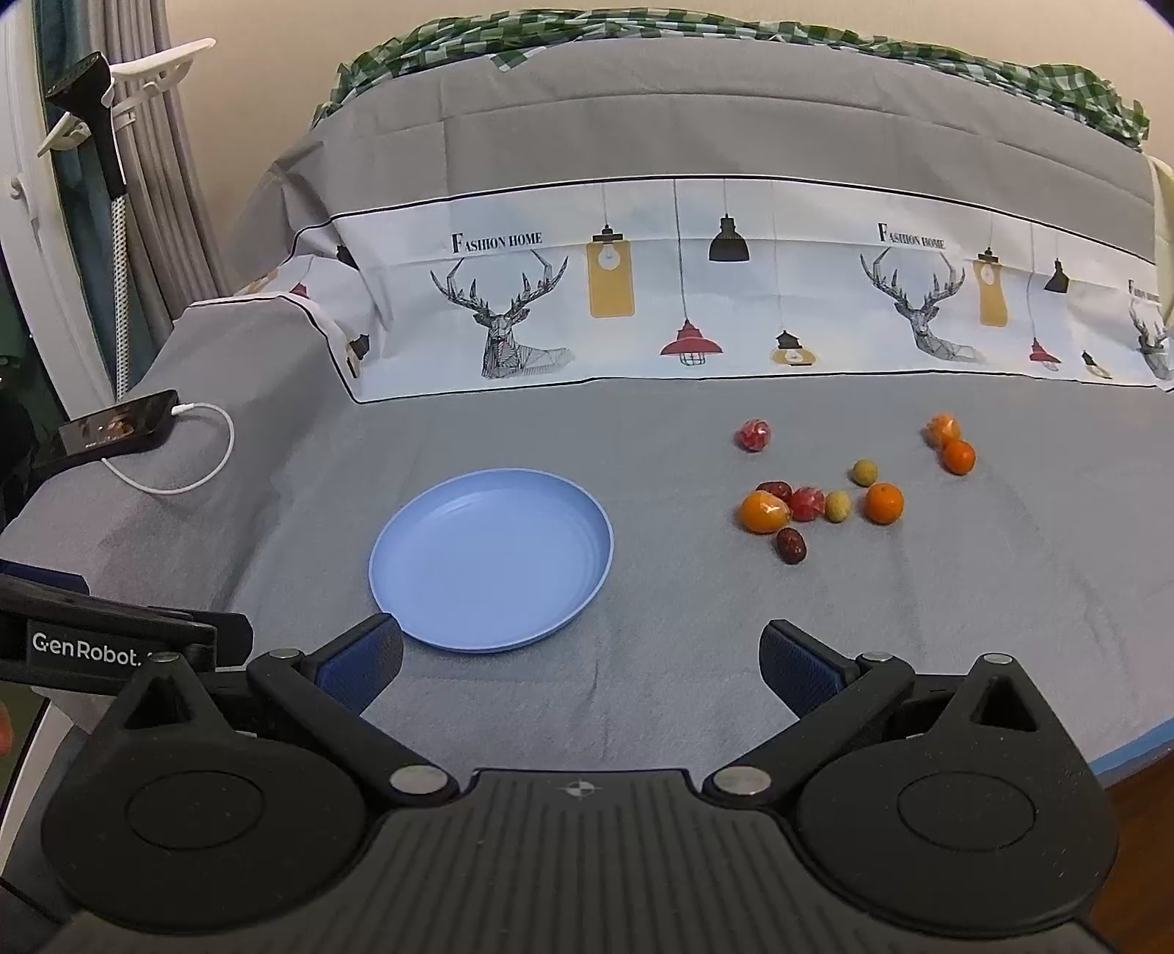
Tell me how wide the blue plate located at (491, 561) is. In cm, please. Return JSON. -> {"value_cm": 20}
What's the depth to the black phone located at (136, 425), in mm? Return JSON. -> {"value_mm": 358}
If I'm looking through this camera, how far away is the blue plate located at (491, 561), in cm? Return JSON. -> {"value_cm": 45}
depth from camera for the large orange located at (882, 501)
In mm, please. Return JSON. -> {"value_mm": 440}
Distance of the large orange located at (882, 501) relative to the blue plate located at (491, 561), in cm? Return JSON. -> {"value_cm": 35}
